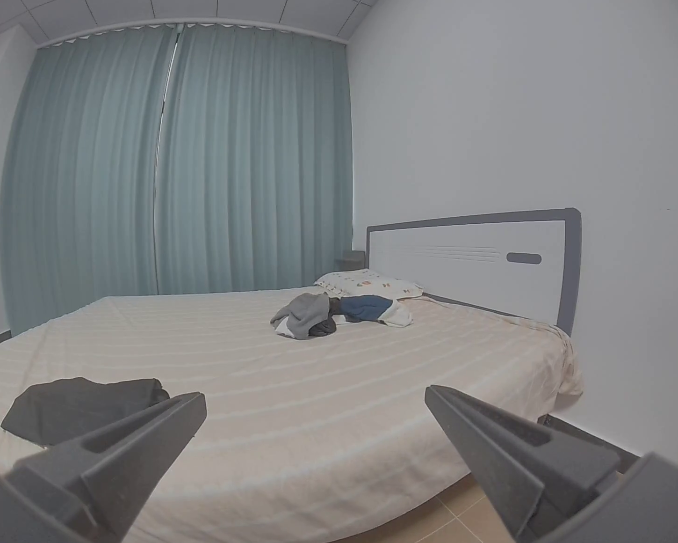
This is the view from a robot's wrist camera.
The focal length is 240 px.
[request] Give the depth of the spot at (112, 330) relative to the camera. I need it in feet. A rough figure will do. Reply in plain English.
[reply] Approximately 2 feet.
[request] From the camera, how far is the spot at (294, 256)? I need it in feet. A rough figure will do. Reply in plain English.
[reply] Close to 7 feet.
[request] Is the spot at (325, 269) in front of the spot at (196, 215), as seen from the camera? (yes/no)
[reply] No.
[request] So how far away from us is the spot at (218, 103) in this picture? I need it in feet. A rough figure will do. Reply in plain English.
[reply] It's 5 feet away.
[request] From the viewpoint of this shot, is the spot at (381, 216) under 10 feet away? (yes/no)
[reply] Yes.
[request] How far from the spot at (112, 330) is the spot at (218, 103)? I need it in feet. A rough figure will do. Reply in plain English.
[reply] The distance is about 6 feet.
